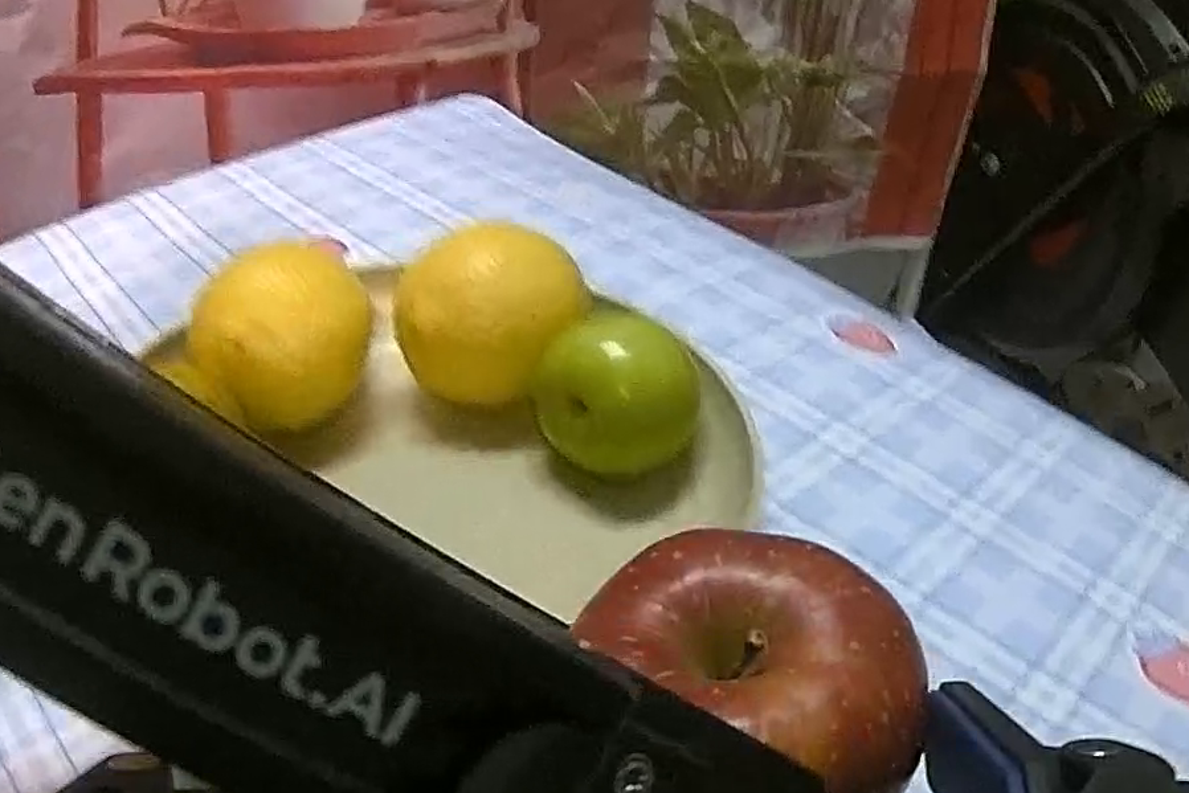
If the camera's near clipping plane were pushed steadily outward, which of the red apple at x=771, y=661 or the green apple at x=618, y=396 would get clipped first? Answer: the red apple
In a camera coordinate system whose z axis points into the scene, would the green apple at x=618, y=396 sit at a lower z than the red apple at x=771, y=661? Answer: no
